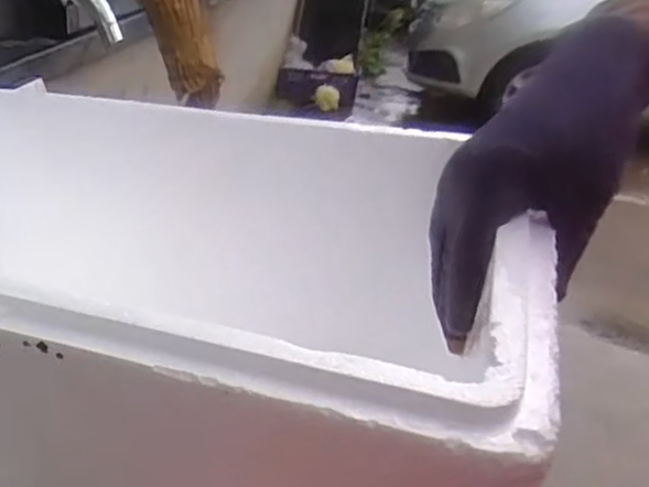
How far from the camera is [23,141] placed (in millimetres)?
485

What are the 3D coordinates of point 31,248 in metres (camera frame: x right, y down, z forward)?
(-0.220, 0.002, 0.507)

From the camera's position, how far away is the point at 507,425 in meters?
0.253

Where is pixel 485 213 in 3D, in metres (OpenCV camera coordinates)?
(0.072, -0.012, 0.383)

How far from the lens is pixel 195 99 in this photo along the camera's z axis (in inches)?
45.00

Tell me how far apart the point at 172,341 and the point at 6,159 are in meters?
0.288

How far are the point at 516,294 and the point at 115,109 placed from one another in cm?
31.8

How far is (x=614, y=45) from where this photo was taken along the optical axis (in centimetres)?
41.4

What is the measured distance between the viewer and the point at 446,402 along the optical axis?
10.05 inches

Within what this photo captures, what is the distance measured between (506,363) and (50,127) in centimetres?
36.1

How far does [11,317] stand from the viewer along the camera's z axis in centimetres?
27.4

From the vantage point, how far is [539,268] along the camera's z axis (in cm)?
35.4

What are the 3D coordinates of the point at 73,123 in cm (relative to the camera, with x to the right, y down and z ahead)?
(-18.0, -8.5, 49.8)

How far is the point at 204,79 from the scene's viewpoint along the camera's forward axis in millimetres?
1143

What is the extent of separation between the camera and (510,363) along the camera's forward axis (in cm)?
27.2
